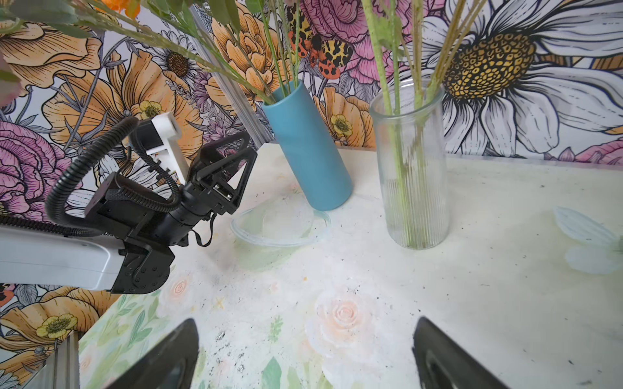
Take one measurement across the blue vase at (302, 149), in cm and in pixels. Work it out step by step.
Physical span ≈ 8.3 cm
Opposite edges: (286, 158), (330, 136)
Apparent span = √((330 - 286)² + (158 - 136)²) = 49 px
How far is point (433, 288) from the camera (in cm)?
28.1
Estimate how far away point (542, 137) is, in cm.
32.6
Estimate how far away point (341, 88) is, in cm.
47.6
